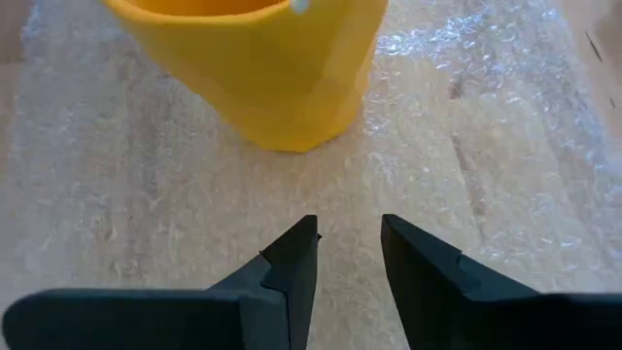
Measured sideways from the fingers, the position of the bubble wrap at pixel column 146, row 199 is ten centimetres to the left.
